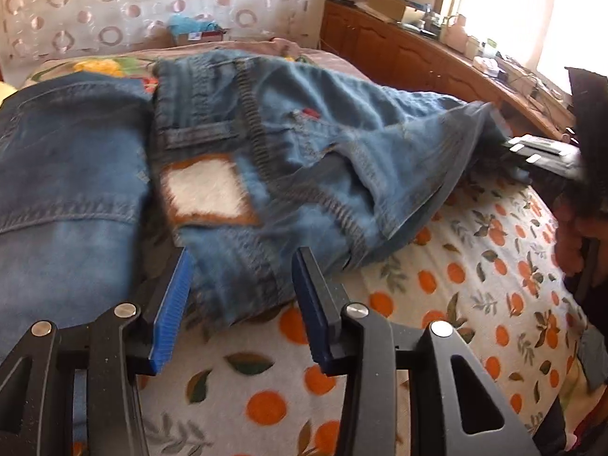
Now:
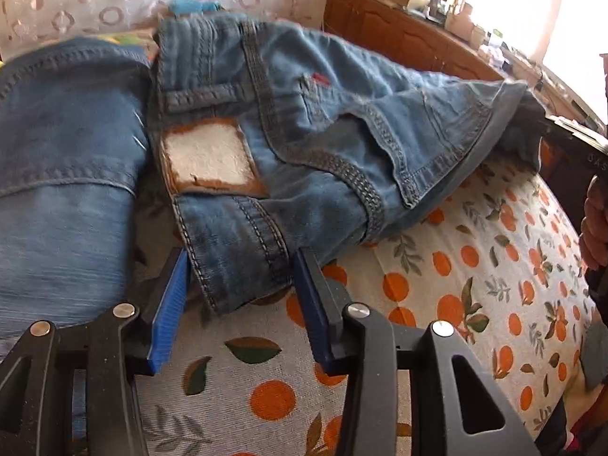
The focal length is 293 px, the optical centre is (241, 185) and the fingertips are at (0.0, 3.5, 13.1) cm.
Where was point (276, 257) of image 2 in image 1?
[269, 280]
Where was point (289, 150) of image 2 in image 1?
[281, 184]
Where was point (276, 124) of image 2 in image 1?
[268, 159]
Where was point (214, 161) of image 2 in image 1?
[211, 195]
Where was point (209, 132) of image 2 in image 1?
[206, 167]
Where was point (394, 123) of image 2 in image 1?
[376, 158]
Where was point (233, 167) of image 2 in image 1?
[229, 200]
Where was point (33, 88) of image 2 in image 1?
[40, 120]
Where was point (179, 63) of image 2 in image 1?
[177, 102]
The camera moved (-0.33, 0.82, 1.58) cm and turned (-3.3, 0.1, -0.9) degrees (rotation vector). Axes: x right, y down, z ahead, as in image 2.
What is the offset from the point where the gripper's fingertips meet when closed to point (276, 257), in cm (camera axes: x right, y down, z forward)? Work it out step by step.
Same point in image 1: (269, 280)
Lens distortion: small
Corrected for the turn = (269, 280) rotated by (3.3, -0.1, 0.9) degrees = (267, 262)
Disparity in x = 267 - 276 = -9 px, too small to triangulate
Estimated depth: about 11.1 cm
Right of the camera = (x - centre x) * depth / focal length = (276 - 241) * 11.1 / 293 = 1.3 cm
Down from the camera = (y - centre y) * depth / focal length = (257 - 185) * 11.1 / 293 = 2.7 cm
Offset = (right, down, depth) - fingertips = (1.3, 2.7, 11.1) - (0.0, 3.5, 13.1) = (1.3, -0.8, -2.0) cm
Would closing now pinch that exact spot? maybe
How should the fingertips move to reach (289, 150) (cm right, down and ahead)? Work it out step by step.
Same point in image 1: (281, 184)
Lens distortion: small
Corrected for the turn = (281, 184) rotated by (3.3, -0.1, 0.9) degrees = (281, 168)
Disparity in y = 168 - 150 = 18 px
Pixels from centre = 168 - 185 = -17 px
Depth = (focal length * move down - pixels from centre * move ahead) / disparity = (293 * 0.82 - (-17) * 1.58) / 18 = (240.26 - (-26.86)) / 18 = 267.12 / 18 = 14.8 cm
Right of the camera = (x - centre x) * depth / focal length = (289 - 241) * 14.8 / 293 = 2.4 cm
Down from the camera = (y - centre y) * depth / focal length = (150 - 185) * 14.8 / 293 = -1.8 cm
Offset = (right, down, depth) - fingertips = (2.4, -1.8, 14.8) - (0.0, 3.5, 13.1) = (2.4, -5.3, 1.7) cm
Would closing now pinch that exact spot? no
